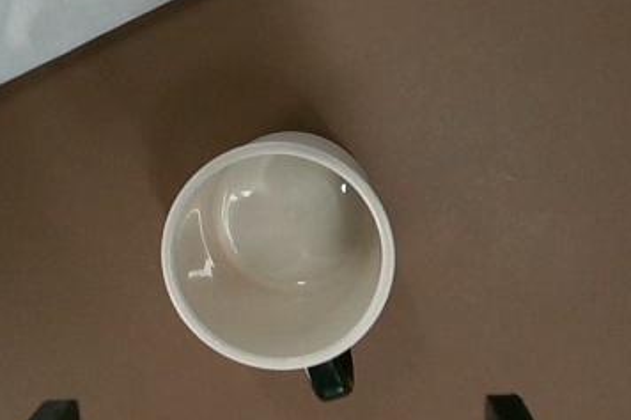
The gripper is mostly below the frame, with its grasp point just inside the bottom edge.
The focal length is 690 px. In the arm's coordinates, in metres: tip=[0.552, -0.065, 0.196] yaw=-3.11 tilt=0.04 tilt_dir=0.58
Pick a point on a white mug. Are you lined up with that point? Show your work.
White mug: pixel (277, 243)
Where the gripper would land: (317, 222)
Offset right in the image: about -0.020 m
Offset up in the image: about -0.011 m
Image right, in the arm's axes = (cos(yaw), sin(yaw)) = (cos(-3.11), sin(-3.11)) = (-1.000, -0.032)
Image up, in the arm's axes = (-sin(yaw), cos(yaw)) = (0.032, -1.000)
Move = offset right * image right + offset up * image up = -0.020 * (-1.000, -0.032) + (-0.011) * (0.032, -1.000) = (0.020, 0.012) m
Target = tip + move = (0.552, -0.065) + (0.020, 0.012) = (0.572, -0.053) m
Distance to move = sqrt(0.020^2 + 0.012^2) = 0.023 m
Lined up (within 0.02 m)? 0.023 >= 0.02, so no
